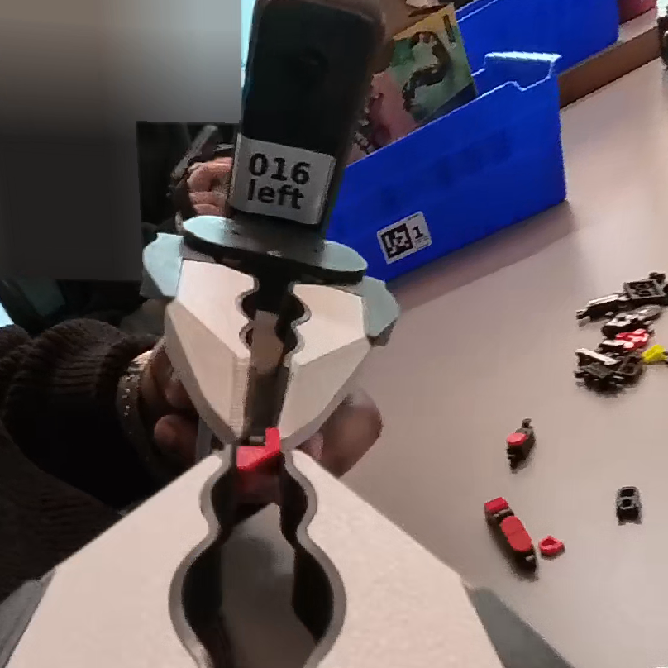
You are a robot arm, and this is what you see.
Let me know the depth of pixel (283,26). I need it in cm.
approximately 25.8 cm
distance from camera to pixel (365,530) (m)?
approximately 0.103 m
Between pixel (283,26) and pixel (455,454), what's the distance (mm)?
approximately 202 mm
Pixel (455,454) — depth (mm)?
approximately 348 mm
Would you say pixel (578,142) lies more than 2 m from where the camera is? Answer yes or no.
no
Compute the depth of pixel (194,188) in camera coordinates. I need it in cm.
approximately 97.8 cm
